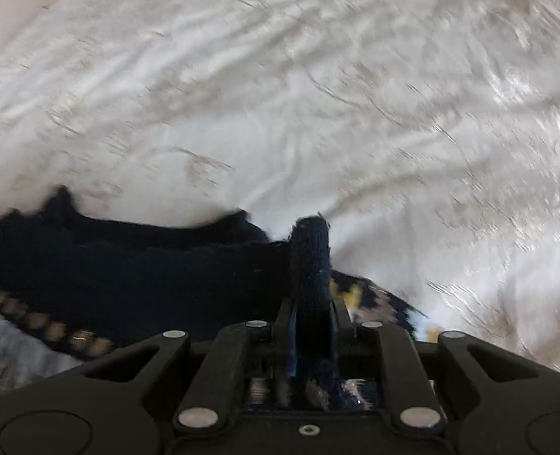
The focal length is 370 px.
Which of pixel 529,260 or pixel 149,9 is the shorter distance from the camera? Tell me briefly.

Pixel 529,260 is closer.

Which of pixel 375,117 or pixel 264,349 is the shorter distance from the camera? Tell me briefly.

Pixel 264,349 is closer.

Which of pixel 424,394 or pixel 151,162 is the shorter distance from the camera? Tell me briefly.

Pixel 424,394 is closer.

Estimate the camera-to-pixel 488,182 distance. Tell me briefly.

I'd estimate 20.6 cm.

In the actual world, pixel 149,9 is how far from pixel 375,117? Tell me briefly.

I'd say 47.5 cm.

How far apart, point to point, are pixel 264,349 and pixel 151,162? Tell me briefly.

Close to 23.0 cm.

